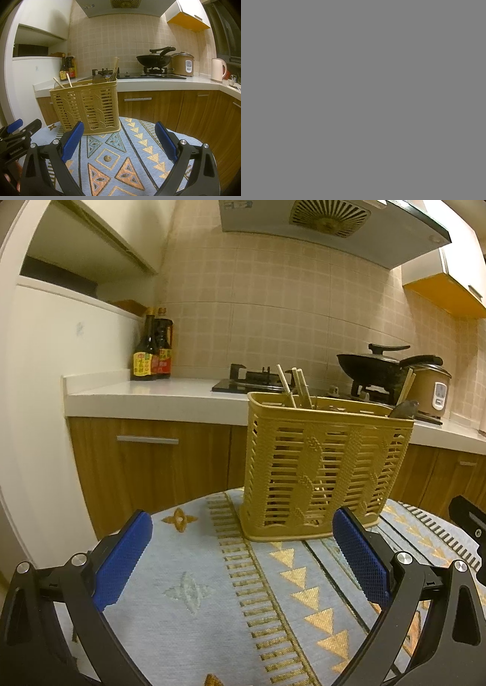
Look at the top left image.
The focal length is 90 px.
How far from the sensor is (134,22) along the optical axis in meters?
0.804

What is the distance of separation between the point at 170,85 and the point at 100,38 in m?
0.886

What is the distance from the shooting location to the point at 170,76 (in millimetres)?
578

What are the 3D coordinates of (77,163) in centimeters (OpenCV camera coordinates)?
(-9.5, 14.7, 15.5)

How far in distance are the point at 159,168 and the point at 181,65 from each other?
941 mm

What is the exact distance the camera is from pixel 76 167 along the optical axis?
14.4 cm

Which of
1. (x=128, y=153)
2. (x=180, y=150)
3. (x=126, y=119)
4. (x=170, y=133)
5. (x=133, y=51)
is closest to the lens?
(x=180, y=150)

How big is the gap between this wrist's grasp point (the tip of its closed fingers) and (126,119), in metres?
0.195

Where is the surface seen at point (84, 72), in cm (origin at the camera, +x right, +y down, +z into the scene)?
(-41.3, -29.5, 100.1)

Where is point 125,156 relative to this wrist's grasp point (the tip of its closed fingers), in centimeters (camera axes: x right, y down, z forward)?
(1.1, 9.4, 4.9)

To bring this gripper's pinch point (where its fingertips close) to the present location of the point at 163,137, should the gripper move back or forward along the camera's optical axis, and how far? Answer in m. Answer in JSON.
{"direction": "back", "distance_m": 0.048}

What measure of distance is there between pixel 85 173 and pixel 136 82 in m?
0.410

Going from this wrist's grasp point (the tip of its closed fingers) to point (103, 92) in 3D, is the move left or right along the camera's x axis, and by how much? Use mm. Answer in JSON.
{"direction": "left", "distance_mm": 39}

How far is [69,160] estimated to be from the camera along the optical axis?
16.0 cm

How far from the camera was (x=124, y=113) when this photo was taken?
505 mm

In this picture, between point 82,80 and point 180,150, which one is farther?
point 82,80

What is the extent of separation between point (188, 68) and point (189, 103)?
44.9 centimetres

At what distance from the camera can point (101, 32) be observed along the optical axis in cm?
84.8

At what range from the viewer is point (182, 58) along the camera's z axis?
0.704m

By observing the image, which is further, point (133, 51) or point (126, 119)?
point (133, 51)

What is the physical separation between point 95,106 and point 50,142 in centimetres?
19.6

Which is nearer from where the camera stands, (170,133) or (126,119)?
(170,133)

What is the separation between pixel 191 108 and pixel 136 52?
0.786 meters

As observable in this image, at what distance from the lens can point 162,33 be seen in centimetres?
83.5

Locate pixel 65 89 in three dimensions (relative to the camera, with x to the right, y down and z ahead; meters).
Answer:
(-0.131, -0.021, 0.197)

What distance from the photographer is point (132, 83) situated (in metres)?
0.440

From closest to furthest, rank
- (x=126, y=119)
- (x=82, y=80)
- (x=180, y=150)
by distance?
1. (x=180, y=150)
2. (x=126, y=119)
3. (x=82, y=80)
